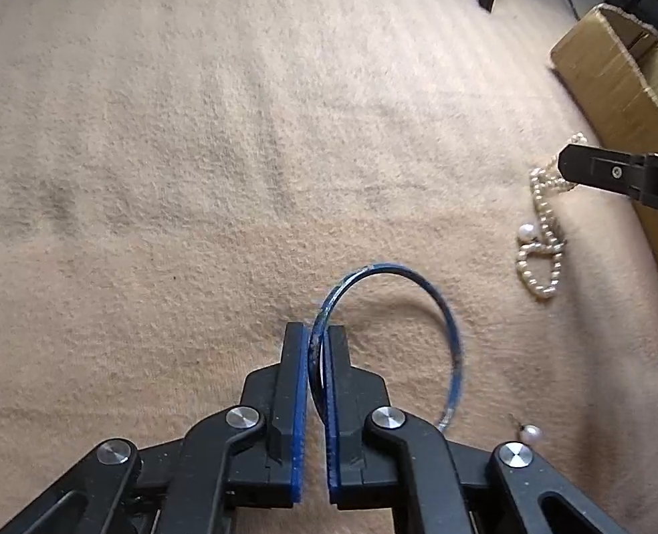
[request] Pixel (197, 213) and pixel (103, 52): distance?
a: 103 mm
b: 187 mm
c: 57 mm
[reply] a
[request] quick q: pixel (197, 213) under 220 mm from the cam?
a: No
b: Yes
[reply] b
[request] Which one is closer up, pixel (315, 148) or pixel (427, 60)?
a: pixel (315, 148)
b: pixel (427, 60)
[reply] a
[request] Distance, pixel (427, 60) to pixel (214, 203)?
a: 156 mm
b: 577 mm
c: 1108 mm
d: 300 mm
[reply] a
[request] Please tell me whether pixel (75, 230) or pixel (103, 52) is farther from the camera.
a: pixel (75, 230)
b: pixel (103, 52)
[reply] b
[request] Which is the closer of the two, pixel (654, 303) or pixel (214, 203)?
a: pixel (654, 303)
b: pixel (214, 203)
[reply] b
